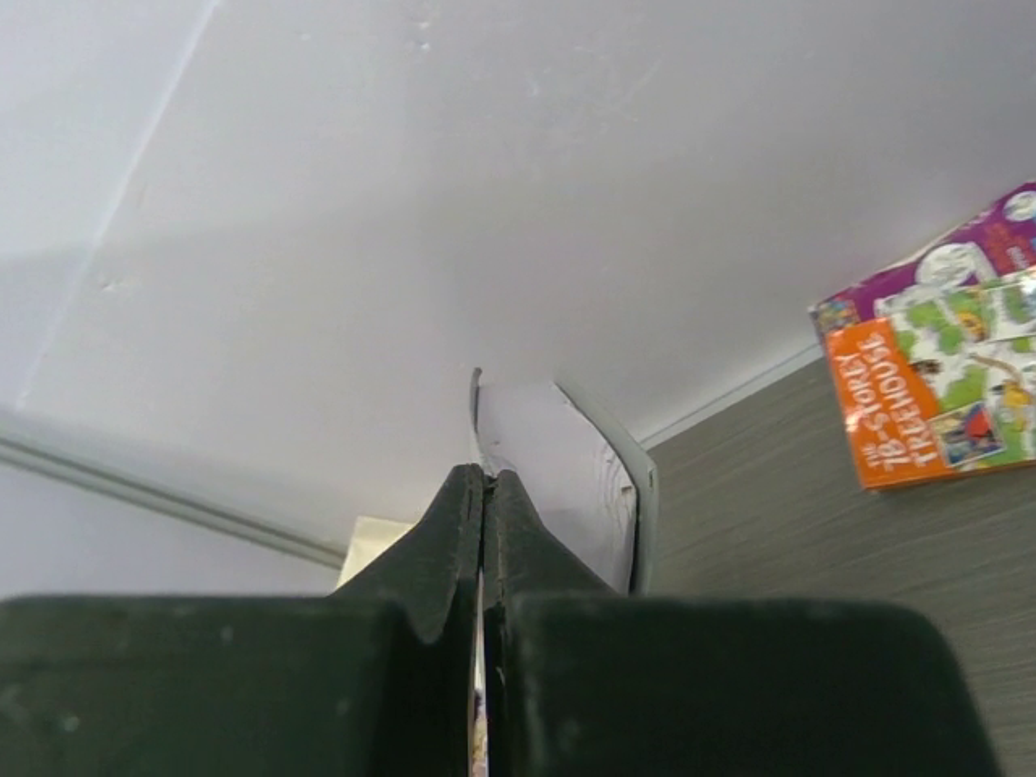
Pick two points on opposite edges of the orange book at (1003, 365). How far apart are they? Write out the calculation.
Physical span ≈ 13.0 cm
Opposite edges: (982, 283), (1029, 462)
Span in pixels = √((1029 − 982)² + (462 − 283)²) = 185 px
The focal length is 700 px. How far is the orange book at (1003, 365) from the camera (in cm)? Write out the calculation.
Depth = focal length × physical span ÷ span in pixels = 700 × 13.0 ÷ 185 = 49.2 cm
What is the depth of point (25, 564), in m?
0.840
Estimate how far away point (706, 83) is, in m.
0.487
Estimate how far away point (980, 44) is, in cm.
46.0
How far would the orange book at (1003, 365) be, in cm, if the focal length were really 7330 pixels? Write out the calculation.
Depth = focal length × physical span ÷ span in pixels = 7330 × 13.0 ÷ 185 = 515.1 cm
